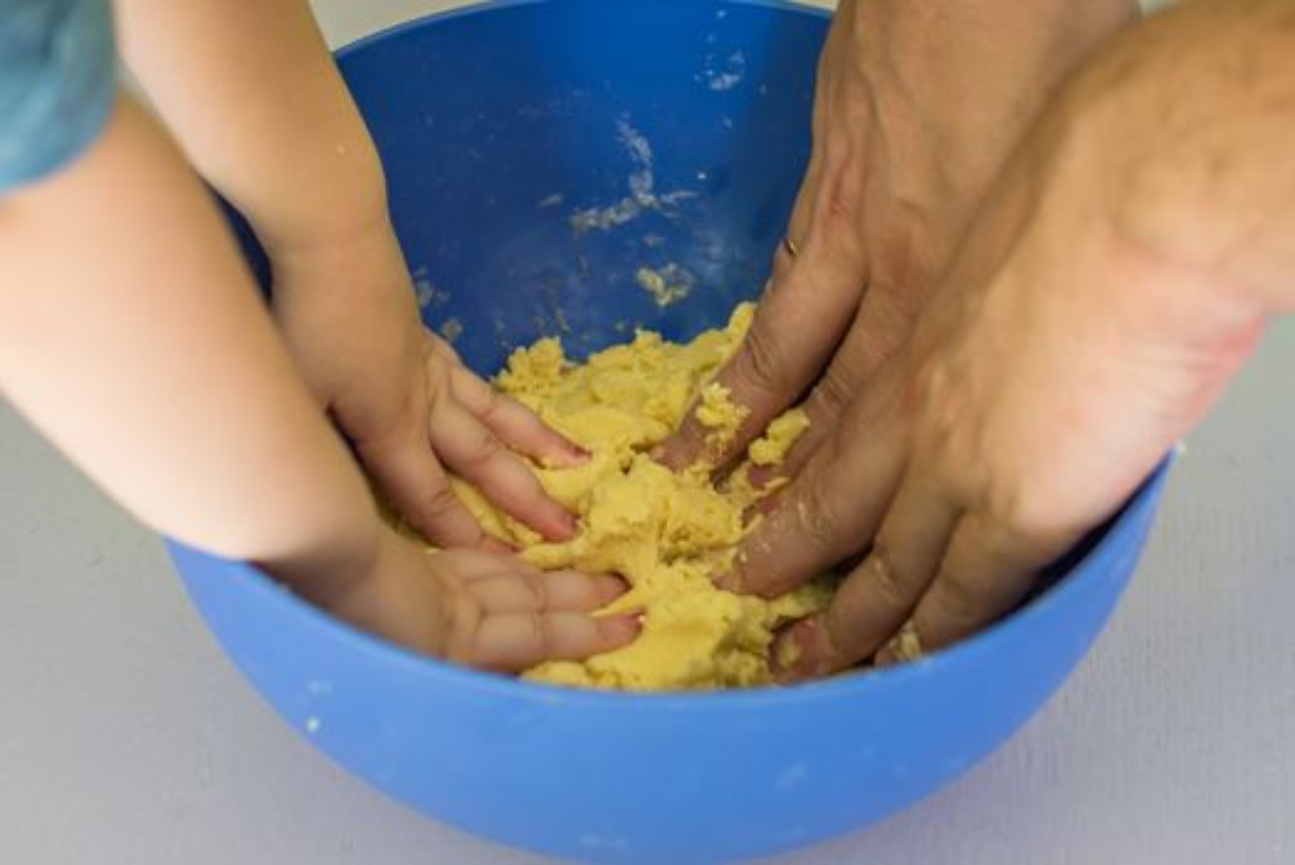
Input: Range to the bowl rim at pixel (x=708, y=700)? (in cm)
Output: About 60.6 centimetres.
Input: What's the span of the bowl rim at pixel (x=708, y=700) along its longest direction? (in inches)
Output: About 10.6 inches.
